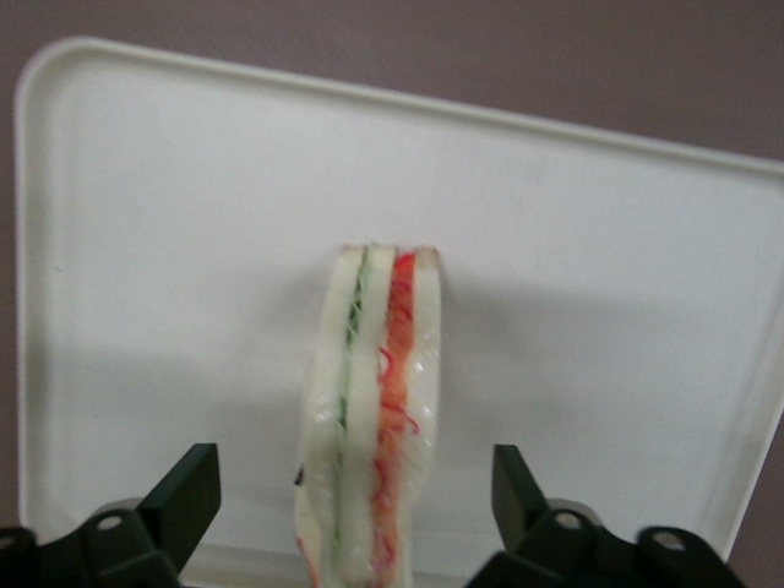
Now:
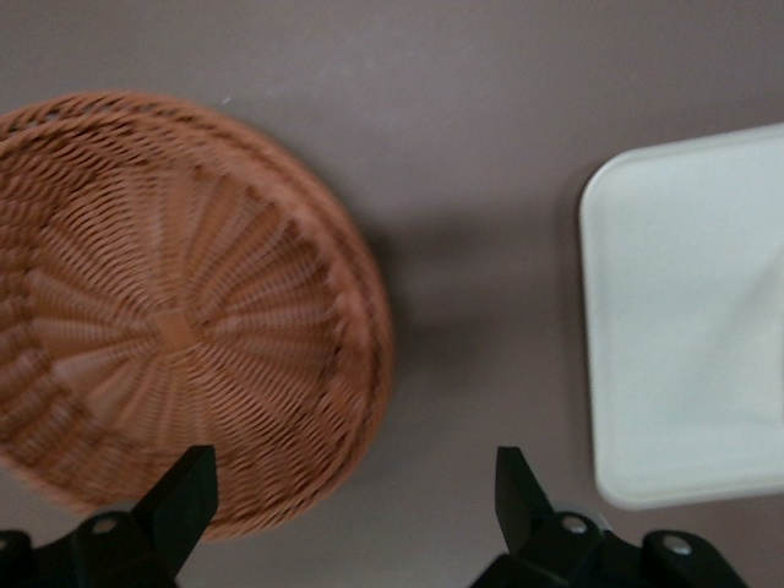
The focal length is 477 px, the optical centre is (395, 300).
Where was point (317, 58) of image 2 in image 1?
out of view
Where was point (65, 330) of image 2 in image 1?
out of view
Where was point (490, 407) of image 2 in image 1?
out of view
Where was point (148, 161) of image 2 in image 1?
out of view
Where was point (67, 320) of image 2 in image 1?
out of view
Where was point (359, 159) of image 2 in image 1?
out of view
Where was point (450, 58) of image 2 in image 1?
out of view
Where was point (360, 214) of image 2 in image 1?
out of view
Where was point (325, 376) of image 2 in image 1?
out of view
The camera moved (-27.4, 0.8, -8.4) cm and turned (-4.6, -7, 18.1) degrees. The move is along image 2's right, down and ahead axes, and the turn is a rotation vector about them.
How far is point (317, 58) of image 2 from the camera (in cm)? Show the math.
Same point in image 1: out of view, so can't triangulate
Depth by eye ≈ 28.8 cm
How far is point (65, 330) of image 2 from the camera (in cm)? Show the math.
Same point in image 1: out of view, so can't triangulate
Depth by eye ≈ 33.4 cm
